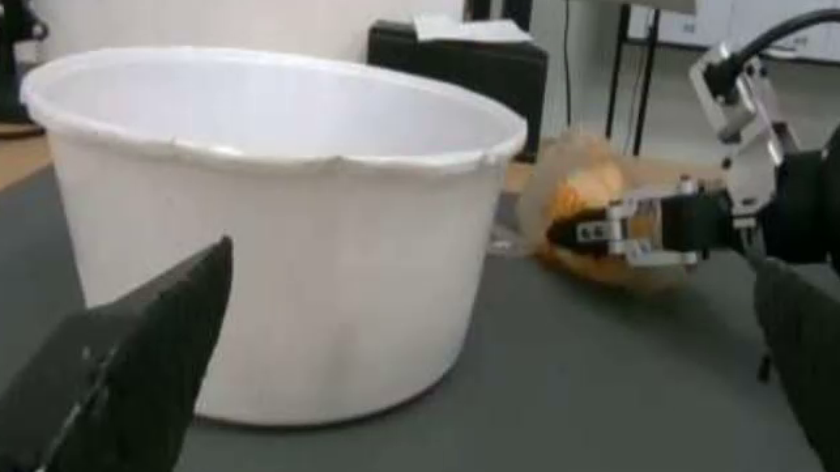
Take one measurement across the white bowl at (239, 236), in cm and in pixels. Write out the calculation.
True size ≈ 17.7 cm
Edges: (67, 219), (484, 261)
Apparent size = √((484 − 67)² + (261 − 219)²) = 419 px
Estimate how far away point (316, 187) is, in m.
0.220
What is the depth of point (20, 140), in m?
0.554
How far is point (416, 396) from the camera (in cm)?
29.8
